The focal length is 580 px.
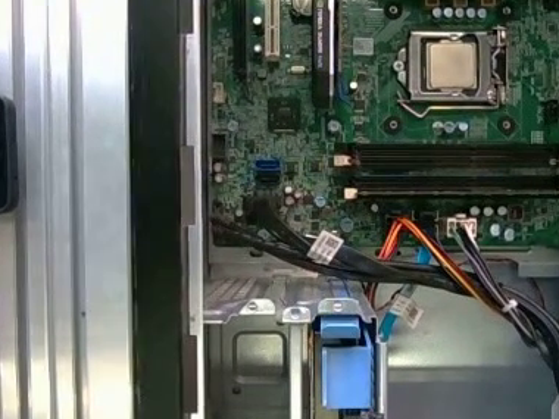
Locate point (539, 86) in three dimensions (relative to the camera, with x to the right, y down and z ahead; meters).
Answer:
(0.172, -0.082, 0.377)

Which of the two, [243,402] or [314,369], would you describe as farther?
[243,402]

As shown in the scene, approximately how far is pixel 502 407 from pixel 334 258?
0.189 metres

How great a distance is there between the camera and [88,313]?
1.349 feet

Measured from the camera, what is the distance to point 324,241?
313mm

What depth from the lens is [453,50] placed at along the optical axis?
375 mm

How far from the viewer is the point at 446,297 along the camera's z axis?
0.398 meters

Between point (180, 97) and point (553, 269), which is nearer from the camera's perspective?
point (180, 97)

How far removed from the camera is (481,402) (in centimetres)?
39.8

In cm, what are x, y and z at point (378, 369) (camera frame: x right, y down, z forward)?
(4.4, 7.1, 25.3)

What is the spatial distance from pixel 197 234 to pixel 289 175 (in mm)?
156

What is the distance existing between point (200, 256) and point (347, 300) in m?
0.065

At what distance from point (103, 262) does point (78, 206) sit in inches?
1.66

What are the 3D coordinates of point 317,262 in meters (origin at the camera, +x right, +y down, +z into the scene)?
(0.021, 0.029, 0.322)

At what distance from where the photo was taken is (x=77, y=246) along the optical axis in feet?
1.347

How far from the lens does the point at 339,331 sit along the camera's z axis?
24.1 cm

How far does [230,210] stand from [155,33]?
0.170m

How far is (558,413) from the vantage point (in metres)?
0.336

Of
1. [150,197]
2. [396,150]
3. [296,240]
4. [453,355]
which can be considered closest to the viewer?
[150,197]

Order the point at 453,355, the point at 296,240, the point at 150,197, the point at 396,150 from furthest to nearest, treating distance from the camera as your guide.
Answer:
the point at 453,355, the point at 396,150, the point at 296,240, the point at 150,197

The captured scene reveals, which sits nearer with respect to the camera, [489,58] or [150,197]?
[150,197]

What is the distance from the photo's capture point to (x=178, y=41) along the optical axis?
0.755ft

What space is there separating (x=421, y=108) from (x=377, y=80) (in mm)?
34
